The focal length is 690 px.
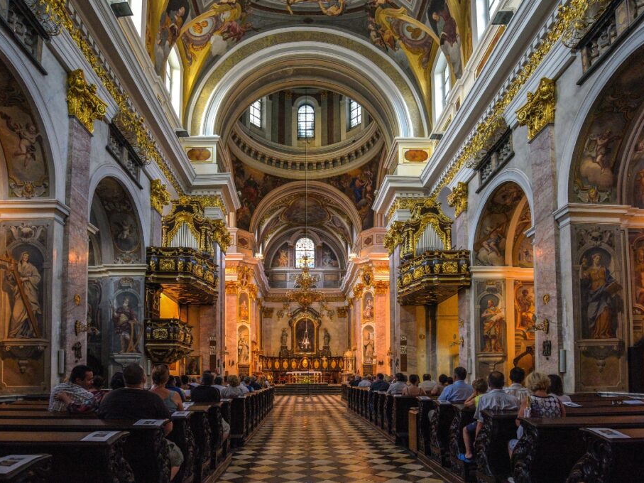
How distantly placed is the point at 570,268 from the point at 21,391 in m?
7.46

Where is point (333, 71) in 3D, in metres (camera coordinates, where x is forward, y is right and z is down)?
(22.22, 0.36, -5.47)

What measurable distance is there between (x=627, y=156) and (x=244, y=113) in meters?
24.1

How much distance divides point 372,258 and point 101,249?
56.1ft

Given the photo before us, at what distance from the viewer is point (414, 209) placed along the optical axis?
1749 centimetres

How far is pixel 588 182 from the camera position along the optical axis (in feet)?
32.2

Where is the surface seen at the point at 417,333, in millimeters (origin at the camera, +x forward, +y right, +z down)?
(20058, 2757, 2665)

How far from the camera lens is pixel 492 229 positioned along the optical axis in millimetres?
14892

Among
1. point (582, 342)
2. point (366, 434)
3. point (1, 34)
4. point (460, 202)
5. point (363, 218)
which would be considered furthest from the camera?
point (363, 218)

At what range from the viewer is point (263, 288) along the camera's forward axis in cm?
4228

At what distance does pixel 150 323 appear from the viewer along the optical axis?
14.6 m

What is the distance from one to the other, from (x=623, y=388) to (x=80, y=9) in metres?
9.50

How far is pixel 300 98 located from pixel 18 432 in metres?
32.3

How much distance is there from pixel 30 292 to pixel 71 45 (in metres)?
3.70

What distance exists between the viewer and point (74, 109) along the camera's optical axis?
10.0 metres

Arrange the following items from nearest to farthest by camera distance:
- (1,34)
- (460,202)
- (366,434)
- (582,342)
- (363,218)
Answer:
(1,34)
(582,342)
(366,434)
(460,202)
(363,218)

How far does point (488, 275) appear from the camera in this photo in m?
14.9

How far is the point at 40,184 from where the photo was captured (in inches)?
369

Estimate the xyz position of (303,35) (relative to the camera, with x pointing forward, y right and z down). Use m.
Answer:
(21.54, -0.58, -6.41)

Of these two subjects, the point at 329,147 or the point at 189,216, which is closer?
the point at 189,216

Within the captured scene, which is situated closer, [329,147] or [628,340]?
[628,340]

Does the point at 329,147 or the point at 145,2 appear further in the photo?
the point at 329,147

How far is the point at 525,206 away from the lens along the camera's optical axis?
47.3 feet
